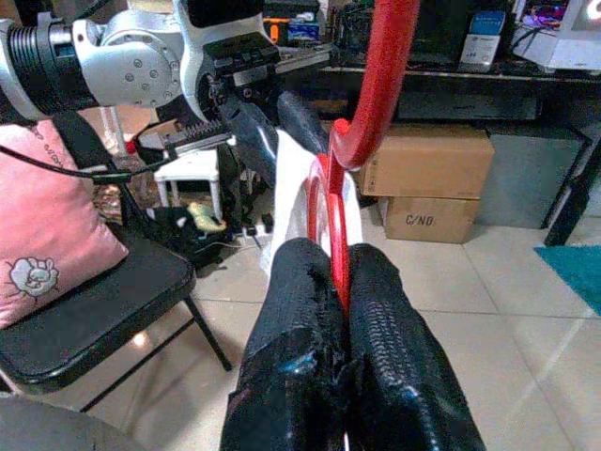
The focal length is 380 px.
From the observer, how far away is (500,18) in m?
1.199

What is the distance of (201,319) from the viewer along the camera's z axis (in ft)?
3.353

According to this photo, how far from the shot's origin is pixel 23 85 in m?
0.256

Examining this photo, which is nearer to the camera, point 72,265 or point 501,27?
point 72,265

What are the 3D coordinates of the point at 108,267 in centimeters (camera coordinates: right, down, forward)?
(-42.3, 10.3, 84.7)

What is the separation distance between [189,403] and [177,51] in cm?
93.9

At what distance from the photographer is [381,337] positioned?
62 mm

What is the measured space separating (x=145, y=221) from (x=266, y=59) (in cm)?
85.9

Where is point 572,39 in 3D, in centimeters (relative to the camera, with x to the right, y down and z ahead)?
(79.8, -52.5, 107.9)

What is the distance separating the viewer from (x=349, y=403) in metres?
0.061

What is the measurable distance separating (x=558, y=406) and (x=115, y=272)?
113.6 cm

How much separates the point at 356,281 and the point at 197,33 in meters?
0.192

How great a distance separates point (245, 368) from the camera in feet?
0.209

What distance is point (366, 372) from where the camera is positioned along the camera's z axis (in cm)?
6.0

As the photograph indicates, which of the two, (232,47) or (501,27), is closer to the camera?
(232,47)

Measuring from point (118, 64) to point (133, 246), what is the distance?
72.9 centimetres

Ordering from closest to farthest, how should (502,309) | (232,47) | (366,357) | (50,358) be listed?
(366,357) → (232,47) → (50,358) → (502,309)

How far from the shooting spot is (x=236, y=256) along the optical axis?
143.4cm

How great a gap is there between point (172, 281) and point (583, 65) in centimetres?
130.5

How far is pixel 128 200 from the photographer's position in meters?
0.949

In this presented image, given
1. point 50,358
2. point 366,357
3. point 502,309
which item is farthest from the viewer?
point 502,309

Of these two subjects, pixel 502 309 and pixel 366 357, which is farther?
pixel 502 309

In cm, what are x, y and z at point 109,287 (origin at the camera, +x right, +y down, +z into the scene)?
(-40.9, 14.3, 82.2)
